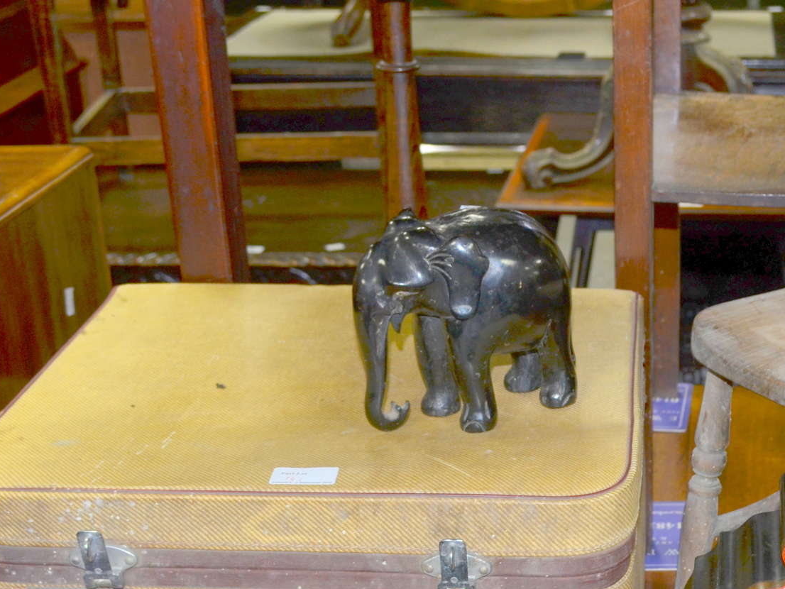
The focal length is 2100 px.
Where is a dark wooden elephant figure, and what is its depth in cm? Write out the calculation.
Position in the image: (465, 311)
Edges: (355, 277), (568, 343)
Span in pixels = √((568 - 355)² + (343 - 277)²) = 223 px
Actual span ≈ 14.4 cm
Depth = focal length × actual span / span in pixels = 2100 × 14.4 / 223 = 135.6 cm
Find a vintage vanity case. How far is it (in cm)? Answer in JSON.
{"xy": [282, 523], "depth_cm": 131.6}
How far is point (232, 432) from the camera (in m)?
1.394
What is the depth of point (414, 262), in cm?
131.8
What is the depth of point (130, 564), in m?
1.330
